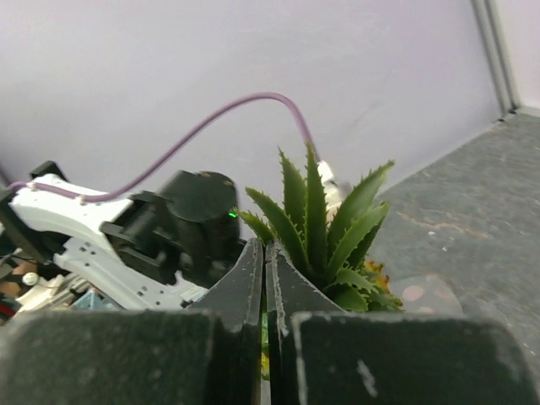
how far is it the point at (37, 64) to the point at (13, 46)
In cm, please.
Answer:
4.4 centimetres
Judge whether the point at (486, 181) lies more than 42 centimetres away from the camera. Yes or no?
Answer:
yes
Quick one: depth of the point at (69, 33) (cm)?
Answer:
64.8 centimetres
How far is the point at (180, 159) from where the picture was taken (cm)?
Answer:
77.6 centimetres
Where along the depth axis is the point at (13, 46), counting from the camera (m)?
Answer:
0.645 metres
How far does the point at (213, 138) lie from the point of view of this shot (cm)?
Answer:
76.7 centimetres
